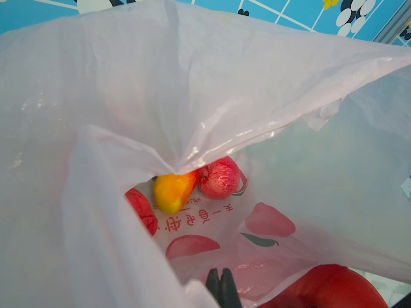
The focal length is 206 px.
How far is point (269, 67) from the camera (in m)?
0.10
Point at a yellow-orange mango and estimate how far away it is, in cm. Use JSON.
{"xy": [172, 191], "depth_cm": 24.7}
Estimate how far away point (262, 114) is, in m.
0.09
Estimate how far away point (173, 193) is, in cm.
24.7
